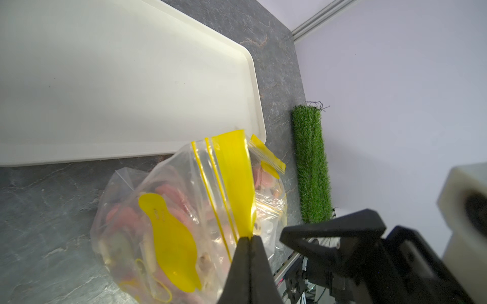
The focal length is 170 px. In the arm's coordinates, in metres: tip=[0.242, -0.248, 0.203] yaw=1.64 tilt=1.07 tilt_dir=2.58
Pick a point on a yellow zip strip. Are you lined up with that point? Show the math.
Yellow zip strip: pixel (219, 182)
Spot straight below the gripper: (138, 227)
Gap right in the image ≈ -0.021 m (measured parallel to the ground, though from here the point appears right of the landing spot)
Gap up in the image ≈ 0.032 m
Image right, in the arm's axes = (cos(yaw), sin(yaw)) = (cos(1.64), sin(1.64)) = (-0.069, 0.998)
Image up, in the arm's axes = (-sin(yaw), cos(yaw)) = (-0.998, -0.069)
Move = gap right · image right + gap up · image up = -0.021 · (-0.069, 0.998) + 0.032 · (-0.998, -0.069) = (-0.030, -0.023) m
New position = tip + move = (0.242, -0.248) + (-0.030, -0.023) = (0.212, -0.271) m
Distance to move = √((-0.030)² + (-0.023)²) = 0.038 m
Lined up (within 0.02 m)? 0.038 ≥ 0.02, so no
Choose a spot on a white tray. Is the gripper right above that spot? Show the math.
White tray: pixel (122, 80)
Spot straight below the gripper: (138, 227)
Gap right in the image ≈ -0.051 m
Gap up in the image ≈ 0.171 m
Image right, in the arm's axes = (cos(yaw), sin(yaw)) = (cos(1.64), sin(1.64)) = (-0.069, 0.998)
Image up, in the arm's axes = (-sin(yaw), cos(yaw)) = (-0.998, -0.069)
Move = gap right · image right + gap up · image up = -0.051 · (-0.069, 0.998) + 0.171 · (-0.998, -0.069) = (-0.167, -0.063) m
New position = tip + move = (0.242, -0.248) + (-0.167, -0.063) = (0.075, -0.311) m
Distance to move = √((-0.167)² + (-0.063)²) = 0.178 m
Lined up (within 0.02 m)? 0.178 ≥ 0.02, so no
